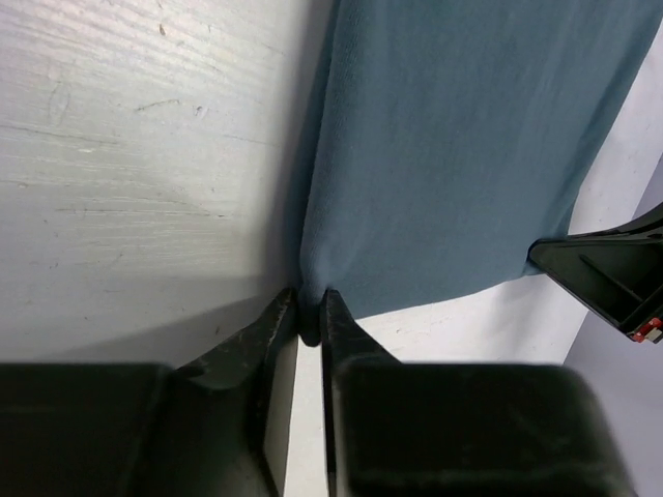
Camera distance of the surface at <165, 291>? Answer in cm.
12
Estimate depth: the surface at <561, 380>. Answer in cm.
3
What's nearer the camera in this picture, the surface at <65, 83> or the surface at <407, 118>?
surface at <65, 83>
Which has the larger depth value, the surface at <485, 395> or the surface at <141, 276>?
surface at <141, 276>
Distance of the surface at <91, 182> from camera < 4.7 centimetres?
no
